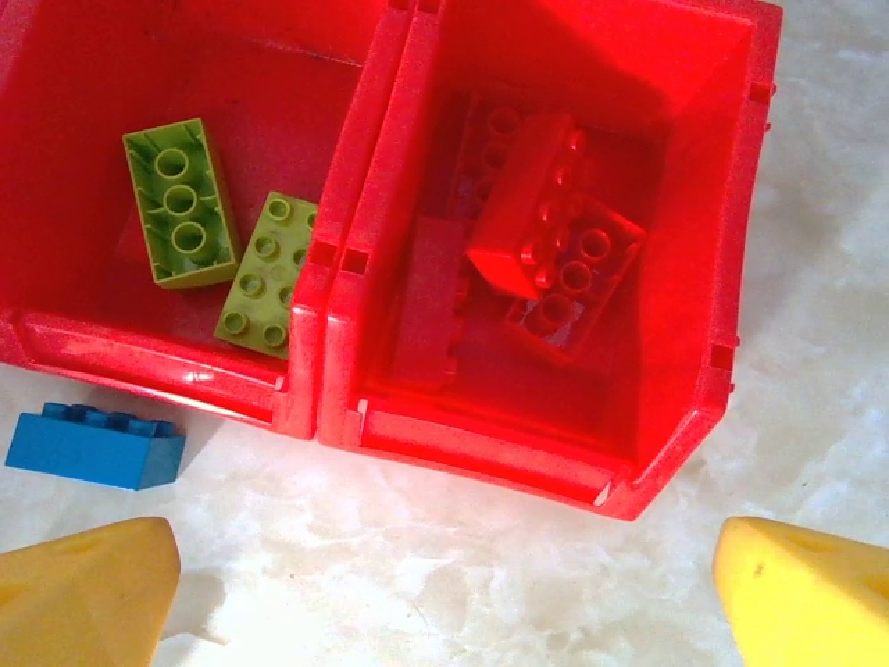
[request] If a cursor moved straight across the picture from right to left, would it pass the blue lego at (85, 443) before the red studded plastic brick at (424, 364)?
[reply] No.
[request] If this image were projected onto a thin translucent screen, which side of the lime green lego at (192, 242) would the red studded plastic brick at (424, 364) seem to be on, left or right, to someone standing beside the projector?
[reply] Right.
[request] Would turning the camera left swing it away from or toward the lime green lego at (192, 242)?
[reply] Toward.
